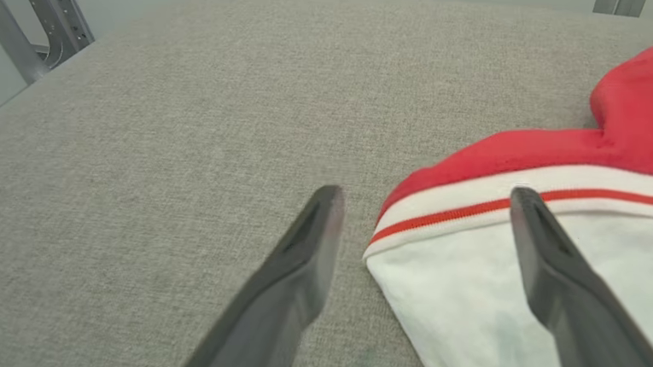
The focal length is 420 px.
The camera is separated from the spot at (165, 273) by 185 mm.
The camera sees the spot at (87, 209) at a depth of 218 mm.
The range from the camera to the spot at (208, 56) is 314 mm.
